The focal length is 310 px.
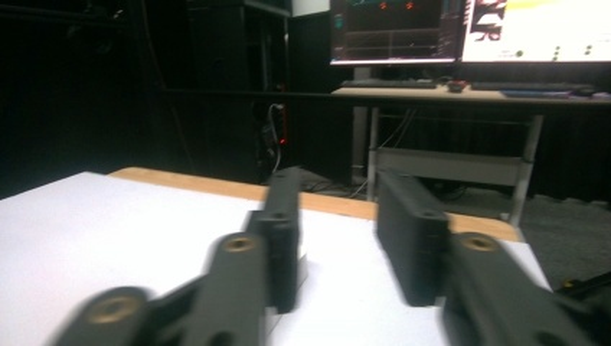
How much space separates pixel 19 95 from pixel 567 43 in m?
2.123

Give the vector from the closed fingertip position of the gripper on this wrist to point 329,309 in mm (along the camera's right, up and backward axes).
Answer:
(14, -121, -186)

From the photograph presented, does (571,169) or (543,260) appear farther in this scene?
(571,169)

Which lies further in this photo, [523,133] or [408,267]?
[523,133]

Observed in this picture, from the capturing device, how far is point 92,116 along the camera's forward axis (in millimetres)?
1339

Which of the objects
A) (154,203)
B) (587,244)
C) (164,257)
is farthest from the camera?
(587,244)

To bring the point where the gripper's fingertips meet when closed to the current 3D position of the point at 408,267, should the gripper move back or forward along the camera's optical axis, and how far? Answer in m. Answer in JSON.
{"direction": "back", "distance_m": 0.036}

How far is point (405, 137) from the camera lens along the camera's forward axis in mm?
2047

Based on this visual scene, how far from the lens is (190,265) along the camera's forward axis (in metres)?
0.360

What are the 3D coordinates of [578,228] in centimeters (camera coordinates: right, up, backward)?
(153.2, -30.6, -173.5)

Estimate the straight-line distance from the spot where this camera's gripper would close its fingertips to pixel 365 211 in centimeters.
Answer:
40.6

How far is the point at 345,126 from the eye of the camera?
199.5 cm

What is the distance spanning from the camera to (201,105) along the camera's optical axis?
1.685 meters

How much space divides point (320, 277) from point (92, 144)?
140.4cm

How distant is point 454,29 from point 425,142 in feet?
2.430

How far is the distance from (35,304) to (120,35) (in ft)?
4.665

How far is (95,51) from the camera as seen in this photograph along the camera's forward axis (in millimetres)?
1314

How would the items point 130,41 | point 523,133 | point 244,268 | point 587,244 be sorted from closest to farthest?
1. point 244,268
2. point 130,41
3. point 587,244
4. point 523,133

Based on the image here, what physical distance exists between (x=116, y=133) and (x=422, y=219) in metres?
1.650

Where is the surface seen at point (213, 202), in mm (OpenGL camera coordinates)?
(-150, -47, -517)

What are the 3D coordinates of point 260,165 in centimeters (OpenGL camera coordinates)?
(-28.5, 5.6, -200.4)

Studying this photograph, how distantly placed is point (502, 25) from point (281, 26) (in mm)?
1296

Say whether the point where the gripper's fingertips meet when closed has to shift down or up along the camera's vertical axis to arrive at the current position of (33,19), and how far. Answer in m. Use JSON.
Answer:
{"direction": "up", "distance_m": 0.556}

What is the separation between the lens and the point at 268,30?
78.49 inches

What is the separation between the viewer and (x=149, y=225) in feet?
1.463

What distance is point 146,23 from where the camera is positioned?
1.400 m
